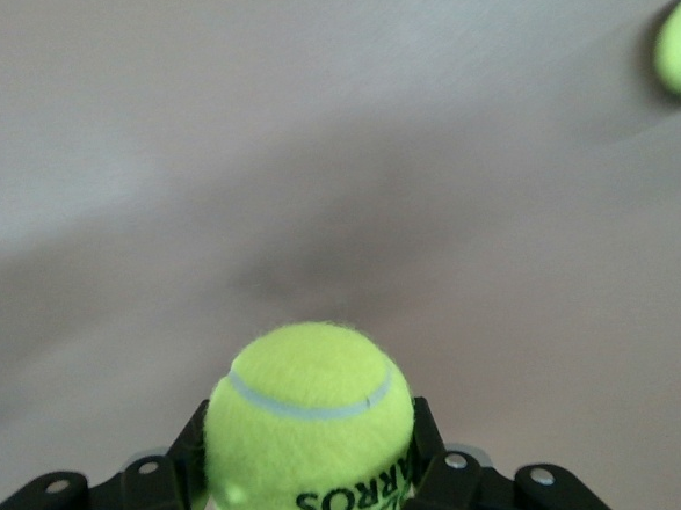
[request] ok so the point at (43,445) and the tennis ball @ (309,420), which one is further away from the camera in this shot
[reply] Farther: the point at (43,445)
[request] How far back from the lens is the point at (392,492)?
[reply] Roughly 12.0 centimetres from the viewpoint.
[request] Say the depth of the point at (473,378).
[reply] It's about 36.9 centimetres away.
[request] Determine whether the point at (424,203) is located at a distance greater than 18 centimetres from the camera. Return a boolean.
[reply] True
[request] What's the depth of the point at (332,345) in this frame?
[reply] Depth: 13.3 centimetres.
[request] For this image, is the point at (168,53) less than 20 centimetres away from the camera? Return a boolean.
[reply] False
